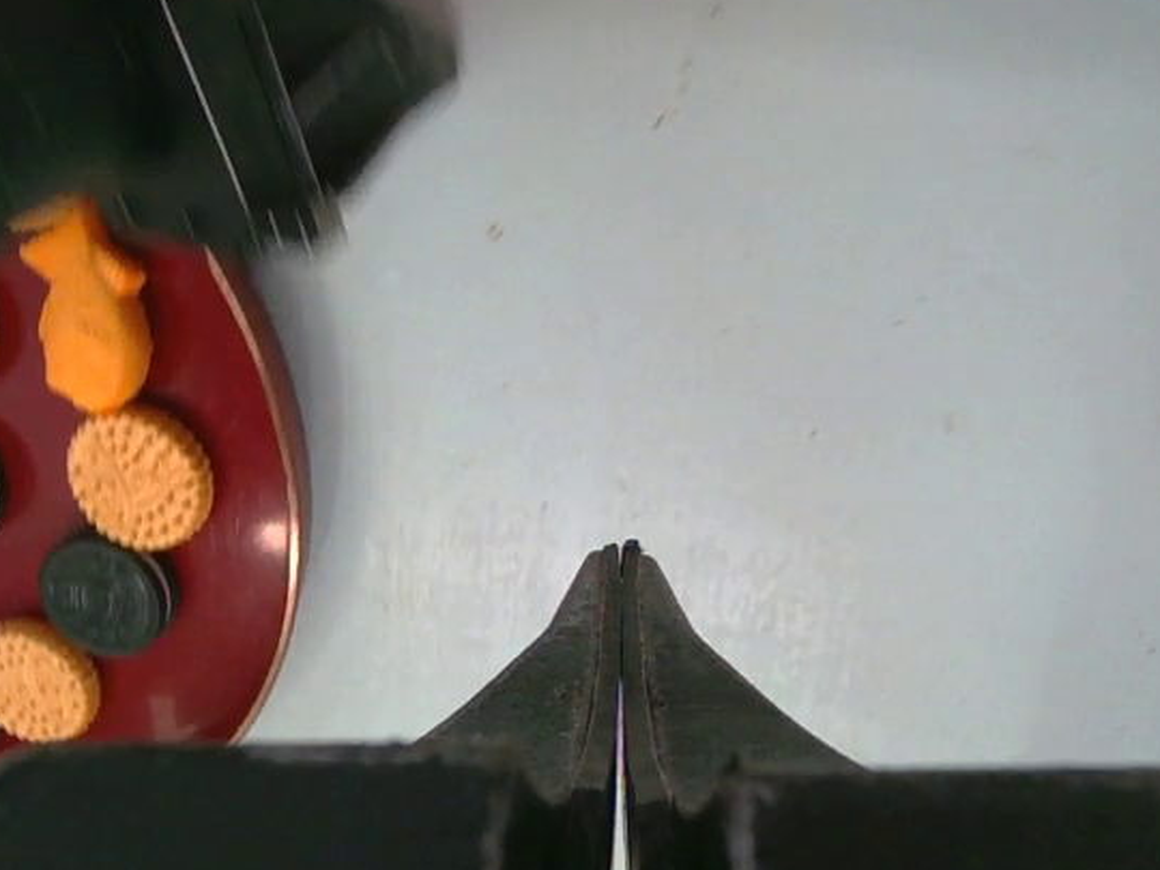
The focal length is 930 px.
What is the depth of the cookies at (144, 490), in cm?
30.6
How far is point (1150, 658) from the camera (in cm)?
28.7
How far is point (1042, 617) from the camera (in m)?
0.287
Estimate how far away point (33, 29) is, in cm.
14.1
